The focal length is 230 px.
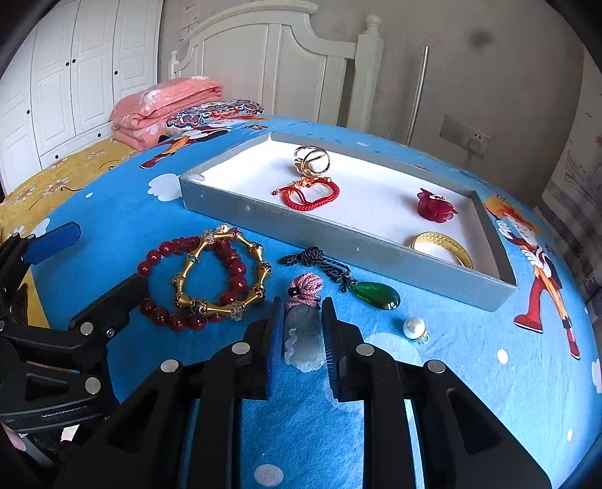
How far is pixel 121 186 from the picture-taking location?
231 mm

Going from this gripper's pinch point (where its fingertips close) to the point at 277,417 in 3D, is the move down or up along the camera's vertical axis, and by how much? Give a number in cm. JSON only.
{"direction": "down", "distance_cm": 4.2}

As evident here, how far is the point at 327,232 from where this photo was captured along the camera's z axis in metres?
0.150

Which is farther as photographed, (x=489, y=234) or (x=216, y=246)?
(x=489, y=234)

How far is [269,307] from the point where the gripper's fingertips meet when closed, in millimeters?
21

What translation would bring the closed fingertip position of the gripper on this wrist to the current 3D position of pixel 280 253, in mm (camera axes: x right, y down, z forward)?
(-17, -33, 36)

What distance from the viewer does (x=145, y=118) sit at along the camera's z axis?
2.427ft

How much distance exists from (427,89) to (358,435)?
0.875m

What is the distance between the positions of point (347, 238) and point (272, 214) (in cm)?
5.3

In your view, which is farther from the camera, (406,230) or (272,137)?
(272,137)

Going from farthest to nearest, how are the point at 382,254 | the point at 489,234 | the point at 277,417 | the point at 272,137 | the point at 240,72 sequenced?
1. the point at 240,72
2. the point at 272,137
3. the point at 489,234
4. the point at 382,254
5. the point at 277,417

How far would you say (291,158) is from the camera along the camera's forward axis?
0.930 ft

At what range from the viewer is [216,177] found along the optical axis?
0.725 feet

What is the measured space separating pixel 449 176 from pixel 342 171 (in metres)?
0.234

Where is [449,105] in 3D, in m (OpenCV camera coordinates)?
(0.485, -0.472, 0.544)

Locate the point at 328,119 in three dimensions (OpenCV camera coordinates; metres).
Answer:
(0.100, -0.499, 0.796)

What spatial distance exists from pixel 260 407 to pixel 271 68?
3.669 ft

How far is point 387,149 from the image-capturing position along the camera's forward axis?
1.299 ft

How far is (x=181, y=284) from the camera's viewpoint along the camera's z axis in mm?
130

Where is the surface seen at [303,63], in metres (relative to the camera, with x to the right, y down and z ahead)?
(0.003, -0.734, 0.707)

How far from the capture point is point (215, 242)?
153mm

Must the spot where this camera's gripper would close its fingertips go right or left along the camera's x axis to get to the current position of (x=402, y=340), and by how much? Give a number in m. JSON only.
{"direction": "right", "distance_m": 0.058}

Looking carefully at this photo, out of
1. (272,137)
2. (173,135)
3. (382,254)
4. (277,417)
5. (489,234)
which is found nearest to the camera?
(277,417)

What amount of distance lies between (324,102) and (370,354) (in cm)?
91.8

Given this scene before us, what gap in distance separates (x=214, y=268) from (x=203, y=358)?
6.4 cm

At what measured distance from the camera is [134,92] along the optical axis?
1263 millimetres

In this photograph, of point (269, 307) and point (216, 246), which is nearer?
point (269, 307)
